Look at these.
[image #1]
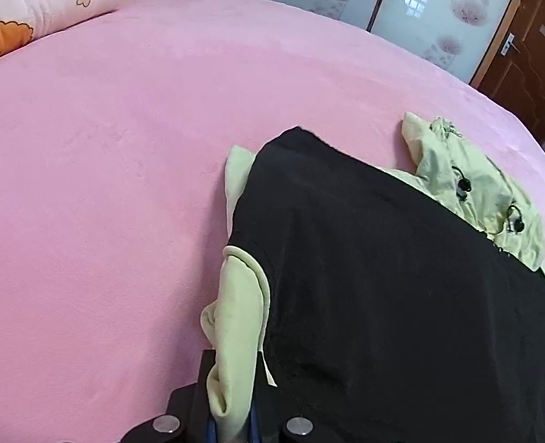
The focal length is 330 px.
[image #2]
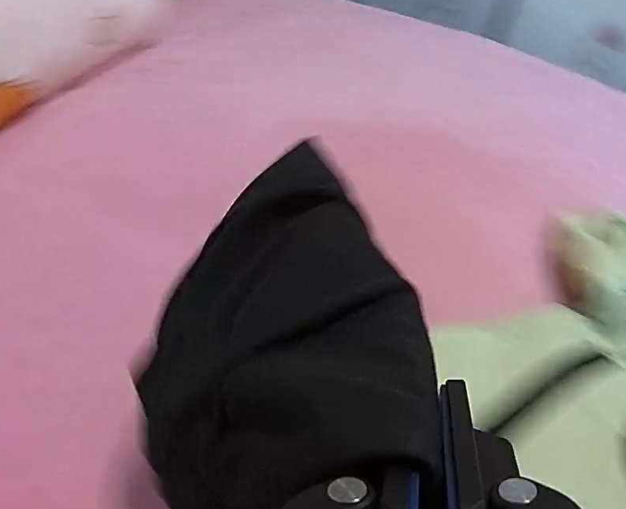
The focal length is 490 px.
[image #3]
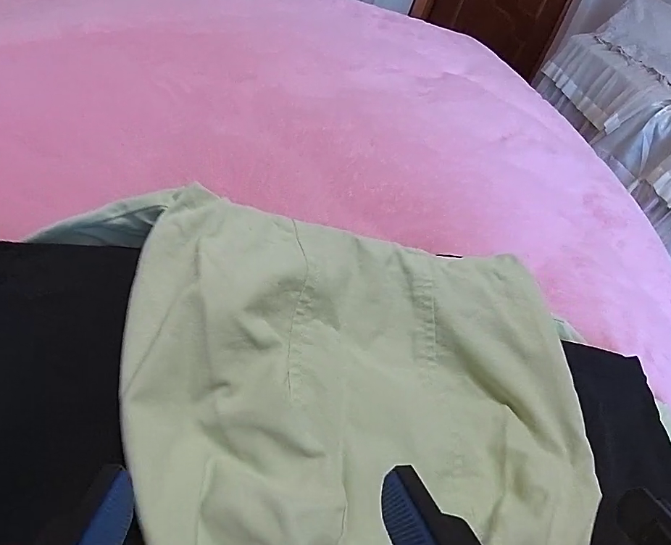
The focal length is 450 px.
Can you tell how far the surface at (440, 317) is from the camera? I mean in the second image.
Measured from the camera, the surface at (440, 317) is 0.374 m away.
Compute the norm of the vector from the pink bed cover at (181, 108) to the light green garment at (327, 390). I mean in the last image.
A straight line from the pink bed cover at (181, 108) to the light green garment at (327, 390) would be 0.330 m long.
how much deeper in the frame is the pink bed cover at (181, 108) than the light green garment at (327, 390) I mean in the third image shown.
The front-to-back separation from the light green garment at (327, 390) back to the pink bed cover at (181, 108) is 0.204 m.
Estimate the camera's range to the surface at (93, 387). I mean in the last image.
The surface at (93, 387) appears at a camera distance of 0.165 m.
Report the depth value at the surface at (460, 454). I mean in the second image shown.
Seen from the camera, the surface at (460, 454) lies at a depth of 0.085 m.
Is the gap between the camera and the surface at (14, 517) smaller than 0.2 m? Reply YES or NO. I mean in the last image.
YES
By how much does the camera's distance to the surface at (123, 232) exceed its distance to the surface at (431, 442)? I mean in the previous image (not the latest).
The distance from the camera to the surface at (123, 232) minus the distance to the surface at (431, 442) comes out to 0.307 m.
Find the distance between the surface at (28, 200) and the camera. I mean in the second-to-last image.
The distance from the camera to the surface at (28, 200) is 0.408 m.
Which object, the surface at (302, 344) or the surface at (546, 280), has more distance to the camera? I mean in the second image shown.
Looking at the surface at (302, 344) and the surface at (546, 280), the one further back is the surface at (546, 280).
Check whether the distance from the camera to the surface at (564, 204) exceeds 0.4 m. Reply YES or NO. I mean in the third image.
YES
